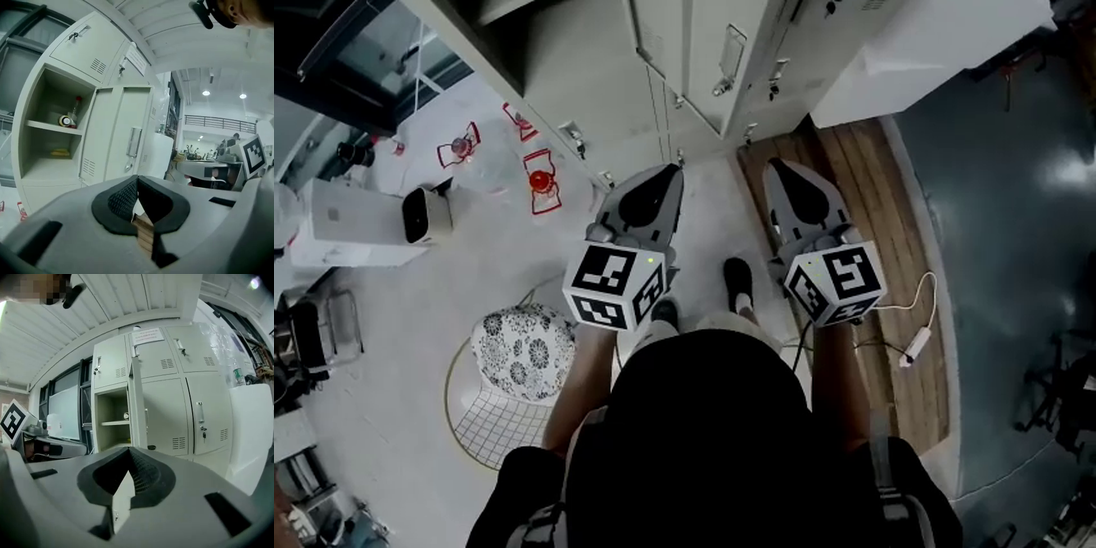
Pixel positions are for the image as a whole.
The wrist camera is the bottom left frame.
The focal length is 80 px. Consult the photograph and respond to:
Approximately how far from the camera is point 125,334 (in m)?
0.490

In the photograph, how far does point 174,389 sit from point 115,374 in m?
0.373

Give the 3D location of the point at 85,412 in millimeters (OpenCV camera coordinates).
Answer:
(-1036, 34, 1432)

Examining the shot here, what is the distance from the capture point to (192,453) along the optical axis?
37.5 centimetres

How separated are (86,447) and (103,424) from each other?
0.423 m

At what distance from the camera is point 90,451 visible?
143.4 cm

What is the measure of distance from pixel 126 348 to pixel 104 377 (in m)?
0.269

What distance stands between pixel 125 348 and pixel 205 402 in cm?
61.6

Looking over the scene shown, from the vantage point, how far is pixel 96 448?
489 mm

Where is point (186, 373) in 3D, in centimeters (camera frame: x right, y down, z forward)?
(28.8, -21.3, 40.1)

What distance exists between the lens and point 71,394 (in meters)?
1.583

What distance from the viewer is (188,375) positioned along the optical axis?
398 mm

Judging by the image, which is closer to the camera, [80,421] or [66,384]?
[80,421]

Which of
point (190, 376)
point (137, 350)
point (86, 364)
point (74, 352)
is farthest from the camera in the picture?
point (86, 364)

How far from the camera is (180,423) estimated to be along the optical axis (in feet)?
1.307

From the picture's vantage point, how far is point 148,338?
449 mm

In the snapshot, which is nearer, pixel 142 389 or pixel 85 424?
pixel 142 389

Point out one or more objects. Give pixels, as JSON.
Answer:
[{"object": "tall white cabinet", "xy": [249, 429]}]
